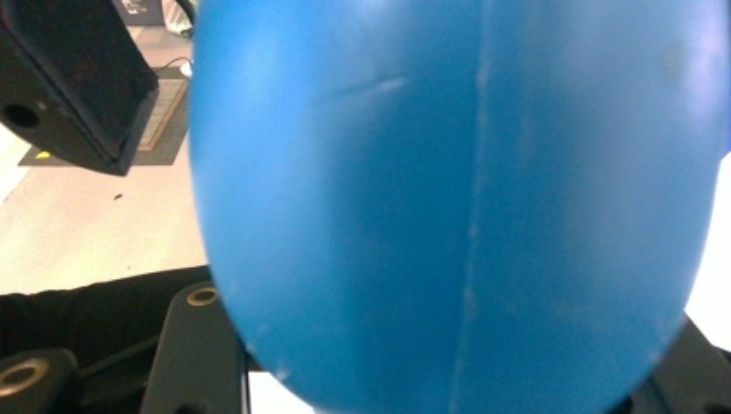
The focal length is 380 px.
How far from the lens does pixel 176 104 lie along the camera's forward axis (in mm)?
1635

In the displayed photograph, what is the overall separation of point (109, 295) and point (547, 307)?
499 millimetres

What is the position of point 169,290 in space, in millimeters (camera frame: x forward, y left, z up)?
(439, 230, -99)

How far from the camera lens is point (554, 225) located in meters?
0.05

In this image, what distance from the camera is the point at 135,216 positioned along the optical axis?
1.26 m

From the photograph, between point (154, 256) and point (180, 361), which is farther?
point (154, 256)

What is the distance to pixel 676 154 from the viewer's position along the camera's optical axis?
0.160 feet

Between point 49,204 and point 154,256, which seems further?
point 49,204

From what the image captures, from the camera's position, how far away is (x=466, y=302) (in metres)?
0.05

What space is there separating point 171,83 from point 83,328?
5.326 ft

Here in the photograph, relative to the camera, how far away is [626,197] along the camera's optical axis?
4.9 centimetres

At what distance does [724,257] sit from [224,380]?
40.1cm

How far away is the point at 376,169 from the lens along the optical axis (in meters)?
0.05

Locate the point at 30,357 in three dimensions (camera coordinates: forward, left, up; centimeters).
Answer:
(7.4, 6.7, -3.0)

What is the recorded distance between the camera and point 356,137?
4.5cm

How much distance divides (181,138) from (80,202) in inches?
16.30

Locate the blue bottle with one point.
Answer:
(449,188)

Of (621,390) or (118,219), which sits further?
(118,219)
